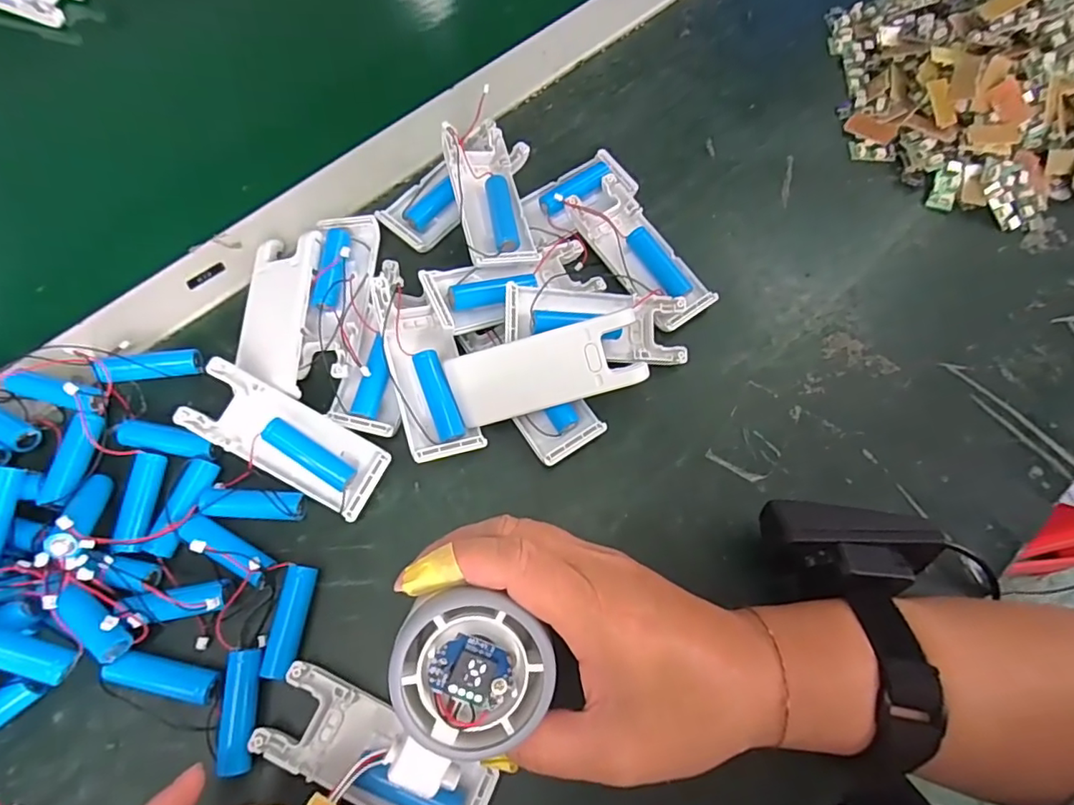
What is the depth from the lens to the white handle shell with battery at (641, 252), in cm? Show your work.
Edges: (567, 196), (677, 328)
True span parallel to the image plane: about 10.5 cm
Span in the image = sqrt((677 - 567)^2 + (328 - 196)^2) = 172 px
Focal length: about 560 px
Depth = focal length * true span / span in the image = 560 * 10.5 / 172 = 34.2 cm
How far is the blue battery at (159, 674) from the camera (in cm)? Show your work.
Edges: (102, 666), (211, 693)
True span parallel to the image plane: about 5.1 cm
Span in the image = sqrt((211 - 102)^2 + (693 - 666)^2) = 112 px
Depth = focal length * true span / span in the image = 560 * 5.1 / 112 = 25.5 cm
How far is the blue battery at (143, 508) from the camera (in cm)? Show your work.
Edges: (152, 453), (124, 552)
True span parallel to the image plane: about 5.2 cm
Span in the image = sqrt((152 - 124)^2 + (552 - 453)^2) = 103 px
Depth = focal length * true span / span in the image = 560 * 5.2 / 103 = 28.3 cm
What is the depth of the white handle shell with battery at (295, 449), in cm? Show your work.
Edges: (179, 407), (361, 511)
True span parallel to the image plane: about 11.0 cm
Span in the image = sqrt((361 - 179)^2 + (511 - 407)^2) = 210 px
Depth = focal length * true span / span in the image = 560 * 11.0 / 210 = 29.3 cm
